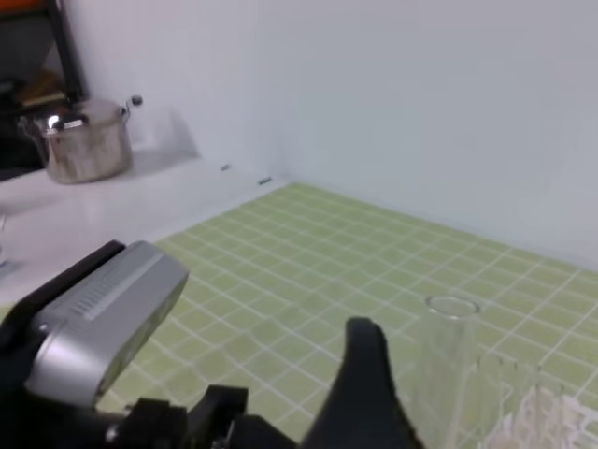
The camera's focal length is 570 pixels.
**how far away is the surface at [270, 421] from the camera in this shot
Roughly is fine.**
Its depth is about 540 millimetres.

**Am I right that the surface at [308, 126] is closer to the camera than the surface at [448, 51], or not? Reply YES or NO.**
NO

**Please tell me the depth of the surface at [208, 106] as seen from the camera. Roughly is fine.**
I'd estimate 1254 millimetres.

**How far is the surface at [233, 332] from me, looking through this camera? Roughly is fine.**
Maybe 675 millimetres.

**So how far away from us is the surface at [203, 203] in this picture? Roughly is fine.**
Approximately 1092 millimetres.

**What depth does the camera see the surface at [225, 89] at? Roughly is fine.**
It's about 1186 millimetres away.

